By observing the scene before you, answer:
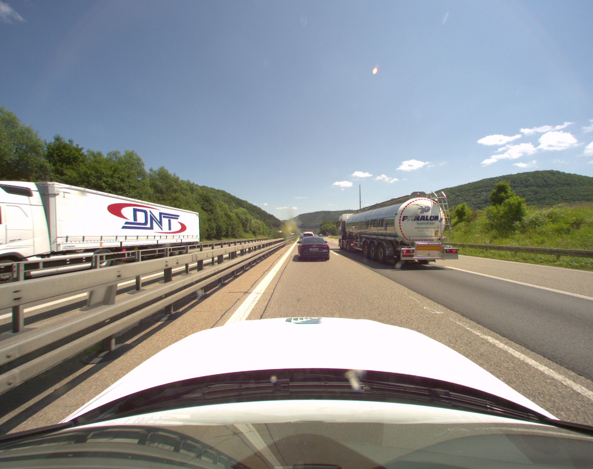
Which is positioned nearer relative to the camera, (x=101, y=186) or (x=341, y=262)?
(x=341, y=262)

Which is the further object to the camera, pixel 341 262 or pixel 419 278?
pixel 341 262

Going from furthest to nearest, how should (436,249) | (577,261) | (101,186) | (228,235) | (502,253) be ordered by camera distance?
(228,235), (101,186), (502,253), (577,261), (436,249)

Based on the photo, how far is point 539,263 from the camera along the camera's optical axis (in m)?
10.7

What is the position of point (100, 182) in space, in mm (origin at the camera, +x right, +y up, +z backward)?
(-23935, 6029, -26577)

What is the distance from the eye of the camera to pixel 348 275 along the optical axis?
319 inches

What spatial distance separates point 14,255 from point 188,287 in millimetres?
4816

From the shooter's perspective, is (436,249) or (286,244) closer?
(436,249)

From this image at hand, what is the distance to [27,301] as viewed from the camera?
1878 mm

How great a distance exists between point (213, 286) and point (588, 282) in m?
11.2

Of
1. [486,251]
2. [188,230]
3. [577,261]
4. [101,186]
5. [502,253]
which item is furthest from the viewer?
[101,186]

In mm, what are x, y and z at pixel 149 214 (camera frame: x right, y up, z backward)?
(-10649, 1266, -15688)

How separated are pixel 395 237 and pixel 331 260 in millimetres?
4158

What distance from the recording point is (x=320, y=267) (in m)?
10.0

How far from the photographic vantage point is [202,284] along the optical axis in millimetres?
4688

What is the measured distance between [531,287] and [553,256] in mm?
7702

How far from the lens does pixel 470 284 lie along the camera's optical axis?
6.40 meters

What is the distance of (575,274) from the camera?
7957mm

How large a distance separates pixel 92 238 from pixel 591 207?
30.1 metres

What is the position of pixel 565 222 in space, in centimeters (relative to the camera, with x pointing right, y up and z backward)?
(1727, 67, -1448)

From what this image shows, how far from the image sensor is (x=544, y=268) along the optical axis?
30.8 feet

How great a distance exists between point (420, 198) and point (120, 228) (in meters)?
16.1

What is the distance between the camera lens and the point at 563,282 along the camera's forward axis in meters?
6.58
